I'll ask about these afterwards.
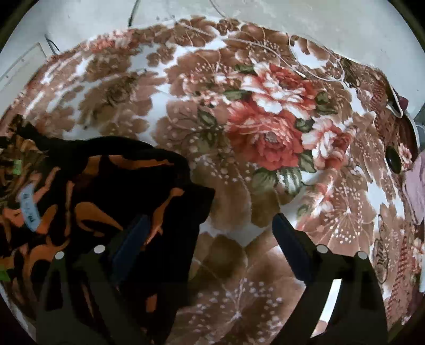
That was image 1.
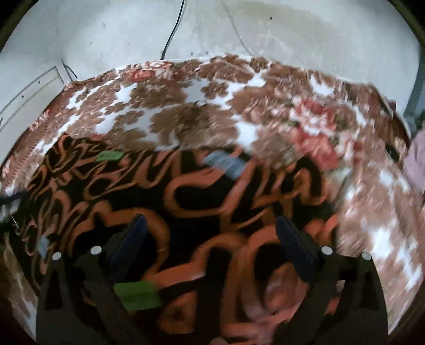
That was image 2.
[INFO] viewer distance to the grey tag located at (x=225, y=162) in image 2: 19.6cm
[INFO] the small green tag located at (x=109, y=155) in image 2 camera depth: 22.8cm
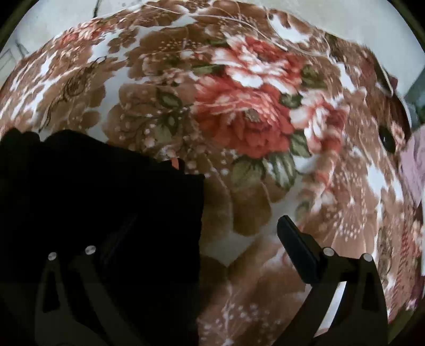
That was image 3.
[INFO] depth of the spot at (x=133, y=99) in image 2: 46.4cm
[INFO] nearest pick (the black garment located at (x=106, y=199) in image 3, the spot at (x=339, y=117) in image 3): the black garment located at (x=106, y=199) in image 3
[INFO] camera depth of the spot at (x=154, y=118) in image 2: 39.0cm
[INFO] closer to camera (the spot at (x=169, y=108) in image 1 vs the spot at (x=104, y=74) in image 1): the spot at (x=169, y=108) in image 1
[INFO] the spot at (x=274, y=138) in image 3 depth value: 18.0cm
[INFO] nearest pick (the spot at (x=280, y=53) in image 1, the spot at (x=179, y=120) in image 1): the spot at (x=179, y=120) in image 1
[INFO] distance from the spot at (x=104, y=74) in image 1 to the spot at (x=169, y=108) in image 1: 29.9cm
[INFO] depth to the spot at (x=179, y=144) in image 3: 15.8cm
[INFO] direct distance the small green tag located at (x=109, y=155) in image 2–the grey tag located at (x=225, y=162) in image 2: 18.8cm
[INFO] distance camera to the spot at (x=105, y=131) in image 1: 22.4cm
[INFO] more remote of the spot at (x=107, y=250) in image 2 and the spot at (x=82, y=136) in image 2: the spot at (x=82, y=136) in image 2
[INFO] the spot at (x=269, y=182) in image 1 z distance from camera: 20.6cm
